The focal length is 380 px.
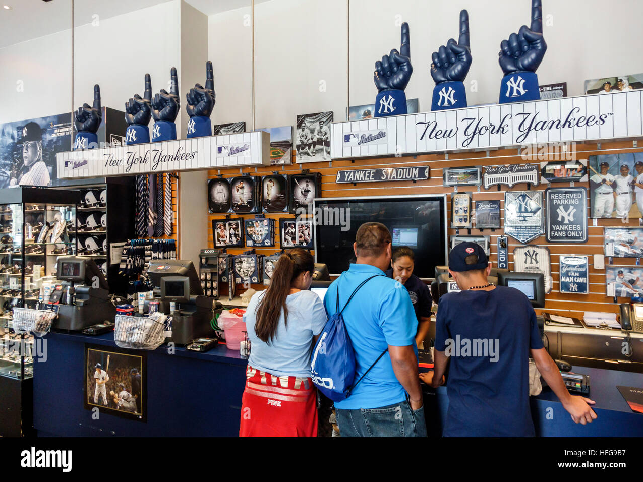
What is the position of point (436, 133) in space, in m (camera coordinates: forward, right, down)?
(2.35, 0.71, -0.66)

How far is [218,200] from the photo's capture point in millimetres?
5570

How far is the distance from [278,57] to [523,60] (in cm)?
401

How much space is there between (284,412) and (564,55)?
4.50 metres

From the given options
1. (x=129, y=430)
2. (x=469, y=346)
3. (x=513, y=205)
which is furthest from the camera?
(x=513, y=205)

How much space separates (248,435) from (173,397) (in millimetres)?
1045

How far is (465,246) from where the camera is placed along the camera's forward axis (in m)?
1.92

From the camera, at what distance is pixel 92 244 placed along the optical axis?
524 centimetres

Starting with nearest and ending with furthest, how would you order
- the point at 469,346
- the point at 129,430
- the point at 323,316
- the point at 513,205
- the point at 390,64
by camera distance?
the point at 469,346 → the point at 323,316 → the point at 390,64 → the point at 129,430 → the point at 513,205

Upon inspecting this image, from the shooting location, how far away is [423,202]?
4.42 m

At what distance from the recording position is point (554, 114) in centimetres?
212

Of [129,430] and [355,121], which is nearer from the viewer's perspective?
[355,121]

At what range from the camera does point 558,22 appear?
4.10m

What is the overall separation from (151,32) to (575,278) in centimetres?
625

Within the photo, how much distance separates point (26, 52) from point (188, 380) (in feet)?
23.2

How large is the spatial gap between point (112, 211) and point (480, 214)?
15.1 ft

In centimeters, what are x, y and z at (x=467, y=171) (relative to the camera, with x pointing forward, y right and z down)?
(432, 165, -79)

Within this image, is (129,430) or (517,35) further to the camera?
(129,430)

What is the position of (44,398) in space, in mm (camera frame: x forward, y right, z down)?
(3527, -2553, 1451)

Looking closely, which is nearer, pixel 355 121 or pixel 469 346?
pixel 469 346

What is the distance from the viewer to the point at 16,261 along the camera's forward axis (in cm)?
424

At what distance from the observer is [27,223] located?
13.7 feet

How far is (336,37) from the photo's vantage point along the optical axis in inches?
200
